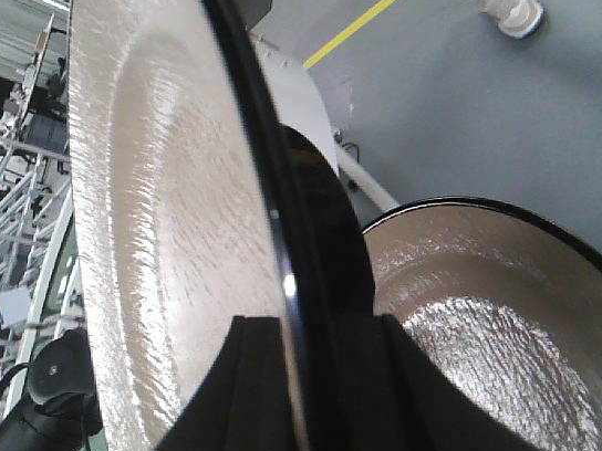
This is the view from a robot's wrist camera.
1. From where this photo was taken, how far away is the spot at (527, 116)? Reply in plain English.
Relative to the camera, the spot at (527, 116) sits at a depth of 1358 millimeters.
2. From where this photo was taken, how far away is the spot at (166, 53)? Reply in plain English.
Relative to the camera, the spot at (166, 53) sits at a depth of 184 millimeters.
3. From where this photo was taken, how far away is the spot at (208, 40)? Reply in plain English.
Relative to the camera, the spot at (208, 40) sits at a depth of 144 millimeters.
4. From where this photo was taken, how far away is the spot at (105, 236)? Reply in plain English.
Relative to the camera, the spot at (105, 236) sits at a depth of 237 millimeters.
